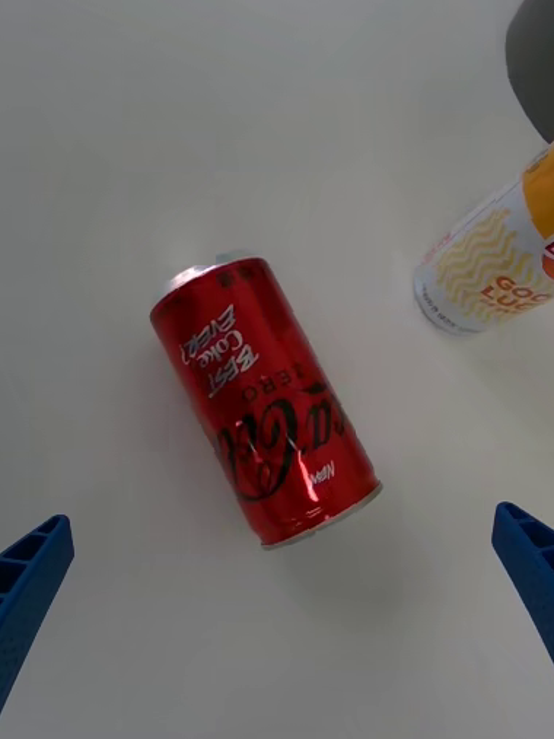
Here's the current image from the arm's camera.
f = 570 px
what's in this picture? a red coca-cola zero can lies on a pale surface, with part of a white and orange can and a gray object at the right and blue gripper fingertips at the lower edges.
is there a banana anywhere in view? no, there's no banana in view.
Compute the depth of pixel (x=371, y=709) in camera coordinates. Report lengths in m. A rough figure will do. 0.24
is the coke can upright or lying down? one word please lying
From the camera's point of view, which is nearer: pixel (x=389, y=386) or the orange-and-white can at pixel (x=534, y=235)? orange-and-white can at pixel (x=534, y=235)
